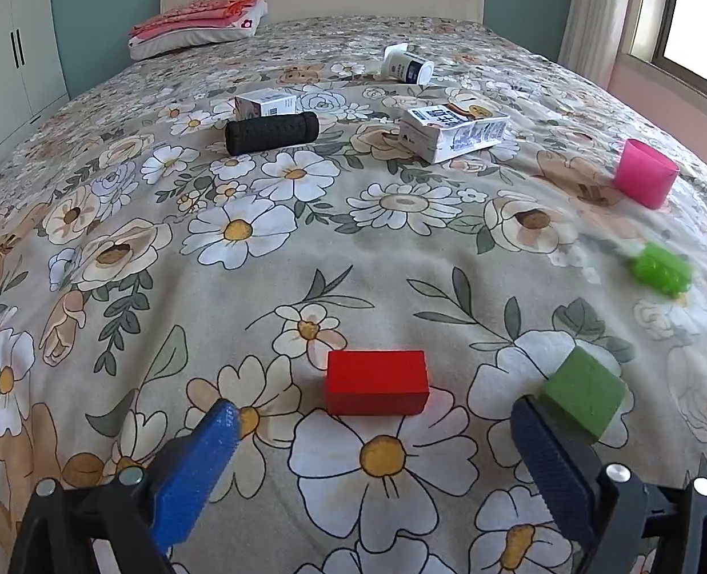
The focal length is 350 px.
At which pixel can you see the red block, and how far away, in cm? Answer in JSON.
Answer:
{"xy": [376, 381], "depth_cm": 13.0}

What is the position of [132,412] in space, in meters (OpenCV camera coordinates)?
(-0.104, 0.056, 0.132)

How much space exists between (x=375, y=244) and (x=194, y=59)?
3.901ft

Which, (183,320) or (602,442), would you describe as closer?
(602,442)

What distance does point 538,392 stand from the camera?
13.4 centimetres

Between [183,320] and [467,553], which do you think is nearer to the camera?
[467,553]

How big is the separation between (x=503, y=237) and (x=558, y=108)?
0.461 m

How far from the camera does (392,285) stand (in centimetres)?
19.1

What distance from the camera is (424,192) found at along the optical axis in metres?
0.256

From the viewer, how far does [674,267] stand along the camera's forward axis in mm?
165

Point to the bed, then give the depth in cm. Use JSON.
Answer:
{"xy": [88, 292], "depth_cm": 19.0}

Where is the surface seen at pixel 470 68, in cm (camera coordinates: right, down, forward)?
(24.5, -48.2, 62.6)

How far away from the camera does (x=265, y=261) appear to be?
20.4cm

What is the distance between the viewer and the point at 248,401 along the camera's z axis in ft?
0.457

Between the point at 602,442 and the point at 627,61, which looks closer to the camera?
the point at 602,442

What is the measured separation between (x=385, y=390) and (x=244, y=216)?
6.56 inches

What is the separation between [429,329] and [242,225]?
0.144m

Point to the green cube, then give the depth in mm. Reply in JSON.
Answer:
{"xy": [582, 394], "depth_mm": 105}

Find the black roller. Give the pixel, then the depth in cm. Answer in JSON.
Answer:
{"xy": [271, 132], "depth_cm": 29.4}

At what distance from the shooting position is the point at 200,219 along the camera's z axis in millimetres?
237

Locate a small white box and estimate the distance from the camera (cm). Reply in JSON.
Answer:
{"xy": [265, 104], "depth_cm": 29.8}

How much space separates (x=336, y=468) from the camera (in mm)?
120
